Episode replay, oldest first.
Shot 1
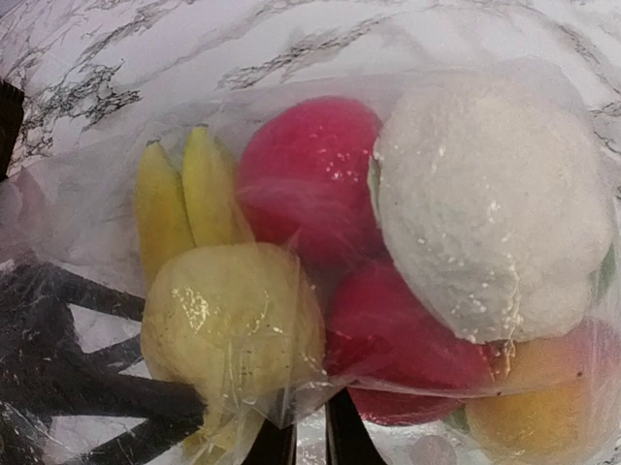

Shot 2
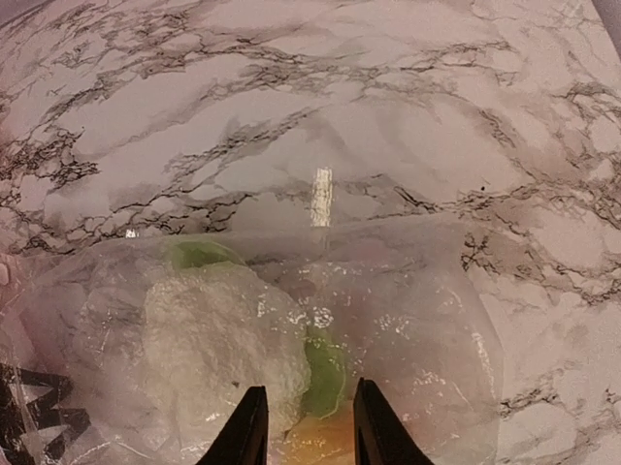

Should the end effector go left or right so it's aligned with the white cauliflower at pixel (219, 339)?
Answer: Left.
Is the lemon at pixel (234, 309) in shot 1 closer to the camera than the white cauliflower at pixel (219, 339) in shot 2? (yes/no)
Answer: Yes.
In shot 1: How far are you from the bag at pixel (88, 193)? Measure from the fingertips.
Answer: 24.8 centimeters.
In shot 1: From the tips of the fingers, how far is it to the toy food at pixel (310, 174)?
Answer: 7.3 centimeters.
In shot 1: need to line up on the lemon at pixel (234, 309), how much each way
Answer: Left 2.1 centimeters / up 2.9 centimeters.
